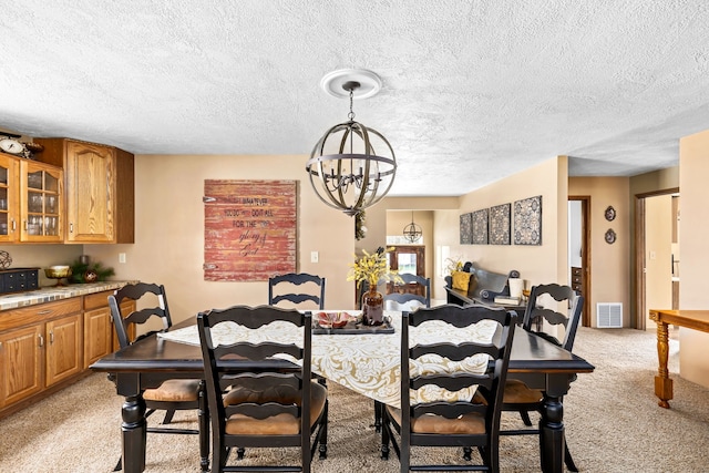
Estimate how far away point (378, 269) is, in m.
2.281
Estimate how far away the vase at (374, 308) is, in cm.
224.8
